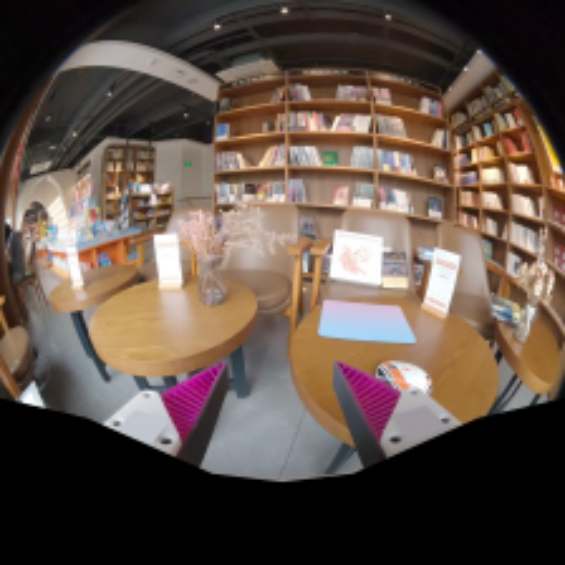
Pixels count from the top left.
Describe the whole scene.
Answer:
This looks like a bookshop or reading café, with tall shelves full of books along the walls. In front are several tables with chairs, holding dried flowers, upright cards and a few other items. Two gripper fingers with ridged magenta pads reach in from the bottom of the view.
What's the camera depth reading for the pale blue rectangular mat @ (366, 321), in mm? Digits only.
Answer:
580
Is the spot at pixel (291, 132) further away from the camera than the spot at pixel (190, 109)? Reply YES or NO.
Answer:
NO
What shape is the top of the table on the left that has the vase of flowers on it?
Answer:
The tabletop is round.
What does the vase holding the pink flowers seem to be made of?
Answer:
It seems to be made of clear glass.
